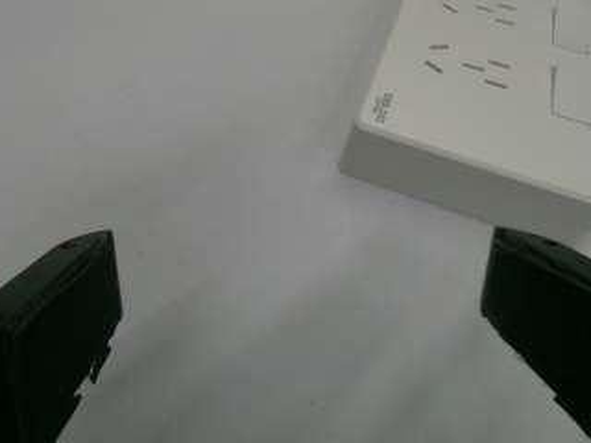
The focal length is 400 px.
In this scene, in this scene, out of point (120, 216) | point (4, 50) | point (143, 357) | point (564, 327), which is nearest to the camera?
point (564, 327)

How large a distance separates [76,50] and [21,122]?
48mm

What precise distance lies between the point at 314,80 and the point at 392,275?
0.10 metres

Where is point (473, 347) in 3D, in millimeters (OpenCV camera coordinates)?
(53, 38, 125)

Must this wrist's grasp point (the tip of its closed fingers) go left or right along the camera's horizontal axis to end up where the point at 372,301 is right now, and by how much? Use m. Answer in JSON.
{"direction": "right", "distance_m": 0.025}

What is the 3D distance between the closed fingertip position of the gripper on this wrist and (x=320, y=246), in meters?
0.03

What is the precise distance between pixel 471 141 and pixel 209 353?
108 mm

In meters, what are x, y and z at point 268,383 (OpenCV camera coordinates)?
(-0.008, 0.045, 0.112)

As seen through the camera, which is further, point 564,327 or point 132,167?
point 132,167

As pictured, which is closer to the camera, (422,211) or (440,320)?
(440,320)

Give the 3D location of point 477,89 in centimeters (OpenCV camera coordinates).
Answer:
(6.6, -4.8, 15.2)

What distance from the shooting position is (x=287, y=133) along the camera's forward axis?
0.16 m

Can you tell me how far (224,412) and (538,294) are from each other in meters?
0.08

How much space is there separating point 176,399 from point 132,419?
0.01 meters

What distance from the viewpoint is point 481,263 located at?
0.14m

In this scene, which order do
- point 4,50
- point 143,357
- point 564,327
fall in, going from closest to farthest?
point 564,327 → point 143,357 → point 4,50

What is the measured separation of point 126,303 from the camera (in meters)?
0.12

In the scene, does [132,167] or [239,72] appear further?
[239,72]

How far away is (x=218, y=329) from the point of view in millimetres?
117

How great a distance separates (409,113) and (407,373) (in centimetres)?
8.4

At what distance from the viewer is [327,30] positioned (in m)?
0.20

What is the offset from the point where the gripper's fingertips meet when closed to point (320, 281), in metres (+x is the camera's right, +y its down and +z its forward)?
(0.009, 0.012, 0.016)

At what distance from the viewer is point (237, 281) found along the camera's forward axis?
126 mm

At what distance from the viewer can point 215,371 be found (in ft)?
0.36

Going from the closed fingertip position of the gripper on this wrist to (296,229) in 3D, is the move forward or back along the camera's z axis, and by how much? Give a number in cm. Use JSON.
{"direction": "forward", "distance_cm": 2.5}

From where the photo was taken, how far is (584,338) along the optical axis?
0.07 meters

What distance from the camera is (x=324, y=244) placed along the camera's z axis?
5.40 inches
